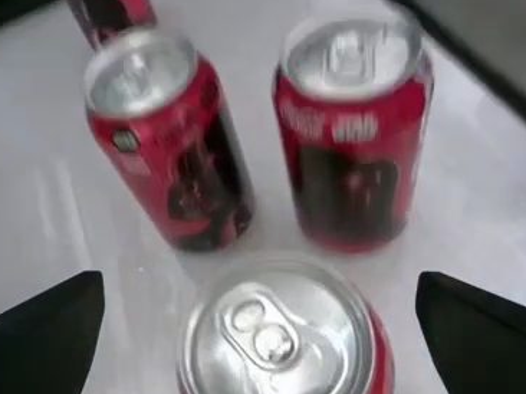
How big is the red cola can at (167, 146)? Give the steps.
True size ≈ 12.5 cm
Endpoints: (132, 30), (200, 250)
Size in pixels = √((200 − 132)² + (250 − 30)²) = 230 px
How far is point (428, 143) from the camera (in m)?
0.292
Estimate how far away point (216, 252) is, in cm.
28.7
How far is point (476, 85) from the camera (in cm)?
30.6
